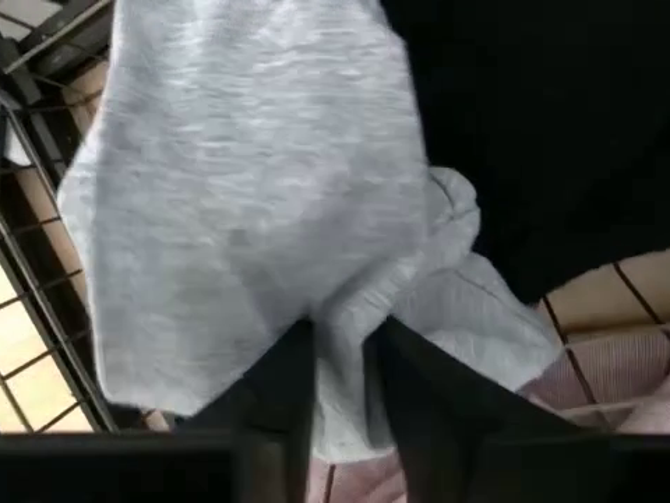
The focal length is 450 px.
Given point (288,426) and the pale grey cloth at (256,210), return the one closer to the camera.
point (288,426)
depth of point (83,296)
24.3 cm
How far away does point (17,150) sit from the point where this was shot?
21.5 cm
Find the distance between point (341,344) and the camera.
9.4 cm
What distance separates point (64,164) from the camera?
20.9 cm
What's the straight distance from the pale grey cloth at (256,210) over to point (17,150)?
19.0 cm
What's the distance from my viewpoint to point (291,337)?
9.2 cm
